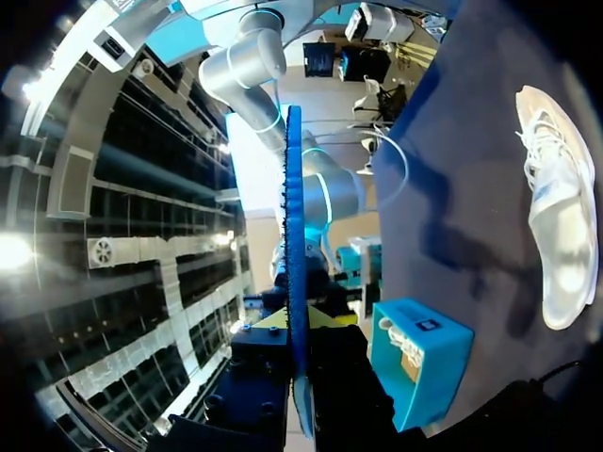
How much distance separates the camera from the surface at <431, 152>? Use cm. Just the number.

42.1

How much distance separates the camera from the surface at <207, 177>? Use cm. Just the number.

525.5

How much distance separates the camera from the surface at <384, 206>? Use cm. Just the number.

85.7

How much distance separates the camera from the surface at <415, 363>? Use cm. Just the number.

36.5

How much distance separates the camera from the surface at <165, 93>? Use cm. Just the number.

323.2

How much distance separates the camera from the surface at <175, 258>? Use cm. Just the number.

414.7

